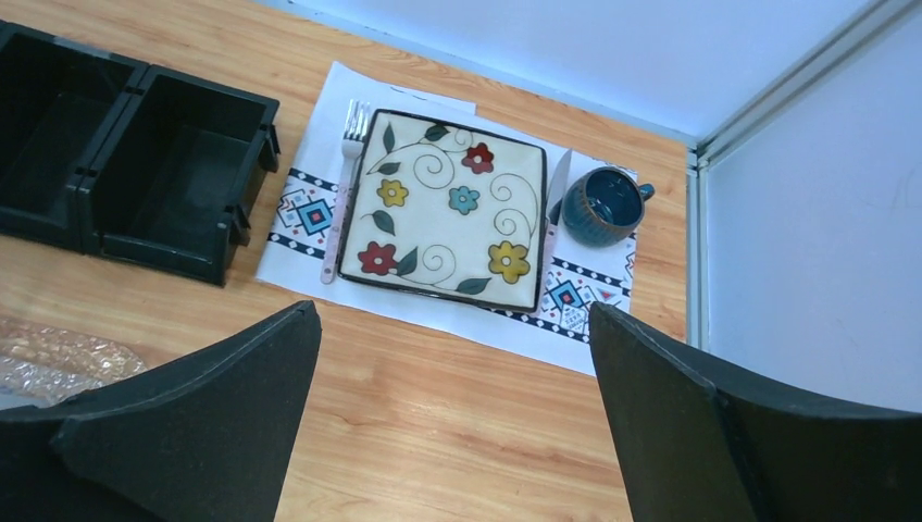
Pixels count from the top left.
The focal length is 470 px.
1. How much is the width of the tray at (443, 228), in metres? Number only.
0.217
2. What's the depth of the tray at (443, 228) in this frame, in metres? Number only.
0.513
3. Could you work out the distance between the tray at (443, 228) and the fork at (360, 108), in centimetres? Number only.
17.7
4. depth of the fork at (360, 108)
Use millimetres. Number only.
547
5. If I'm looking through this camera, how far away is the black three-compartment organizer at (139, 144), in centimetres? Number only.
43.0
